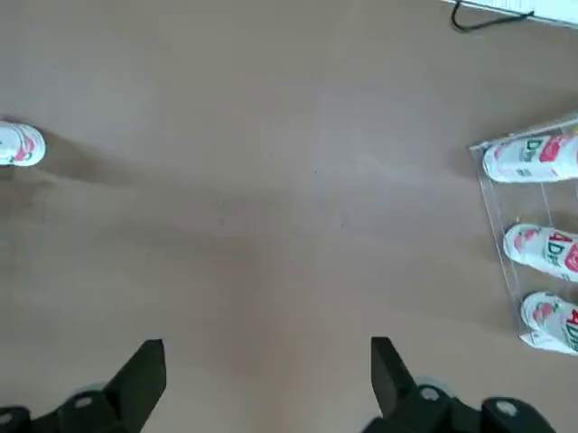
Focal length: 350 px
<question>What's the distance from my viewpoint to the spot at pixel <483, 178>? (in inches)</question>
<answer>22.6 inches</answer>
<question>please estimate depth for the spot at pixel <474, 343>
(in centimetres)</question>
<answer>61.3 centimetres</answer>
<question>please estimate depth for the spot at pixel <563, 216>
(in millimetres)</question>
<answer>578 millimetres</answer>
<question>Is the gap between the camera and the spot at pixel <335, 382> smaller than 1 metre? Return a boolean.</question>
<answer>True</answer>
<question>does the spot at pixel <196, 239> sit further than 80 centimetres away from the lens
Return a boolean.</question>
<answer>False</answer>
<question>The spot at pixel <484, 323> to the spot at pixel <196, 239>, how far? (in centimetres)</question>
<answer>52.2 centimetres</answer>
